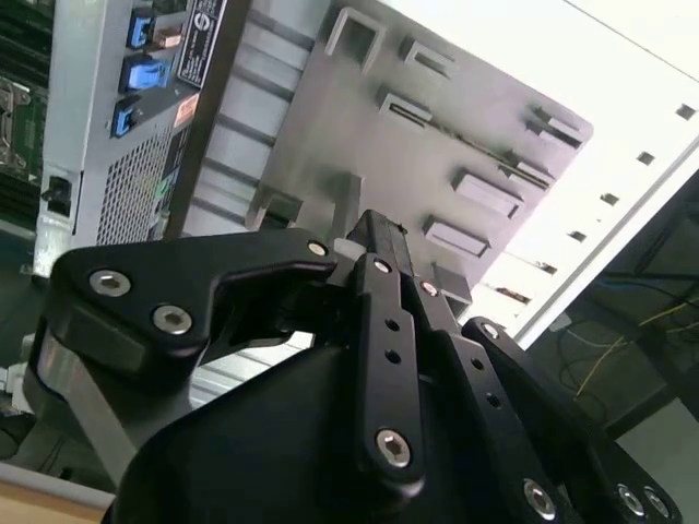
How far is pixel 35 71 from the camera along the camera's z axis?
12.04 inches

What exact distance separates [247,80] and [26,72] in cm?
15.6

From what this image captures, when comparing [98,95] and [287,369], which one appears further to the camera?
[98,95]

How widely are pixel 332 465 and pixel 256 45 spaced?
31.3 cm

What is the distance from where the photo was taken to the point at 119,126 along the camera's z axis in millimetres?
196

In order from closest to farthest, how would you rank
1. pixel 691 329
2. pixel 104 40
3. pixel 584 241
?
pixel 104 40 < pixel 584 241 < pixel 691 329

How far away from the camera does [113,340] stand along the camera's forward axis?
6.9 cm

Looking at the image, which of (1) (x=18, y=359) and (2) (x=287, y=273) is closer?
(2) (x=287, y=273)

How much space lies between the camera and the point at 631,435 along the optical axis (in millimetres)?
1733

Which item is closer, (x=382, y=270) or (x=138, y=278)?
(x=138, y=278)

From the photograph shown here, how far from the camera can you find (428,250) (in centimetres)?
38.6

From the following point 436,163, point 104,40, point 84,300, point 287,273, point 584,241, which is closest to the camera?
point 84,300

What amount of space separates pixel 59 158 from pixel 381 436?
0.612 feet

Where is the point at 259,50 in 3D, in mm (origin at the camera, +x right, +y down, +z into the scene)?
(-64, -151, 312)

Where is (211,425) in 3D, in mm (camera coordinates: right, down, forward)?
(-20, 25, 64)

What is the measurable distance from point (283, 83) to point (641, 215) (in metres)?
0.32

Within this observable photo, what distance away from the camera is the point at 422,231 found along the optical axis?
0.38 metres

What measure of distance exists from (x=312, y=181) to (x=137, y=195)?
0.14 meters

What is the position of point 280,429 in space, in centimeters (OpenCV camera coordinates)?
(-1.1, 2.7, 6.8)

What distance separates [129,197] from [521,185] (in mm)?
286

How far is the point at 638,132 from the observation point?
1.093ft

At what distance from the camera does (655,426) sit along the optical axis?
165.7 cm

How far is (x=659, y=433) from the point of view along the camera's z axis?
1634 millimetres
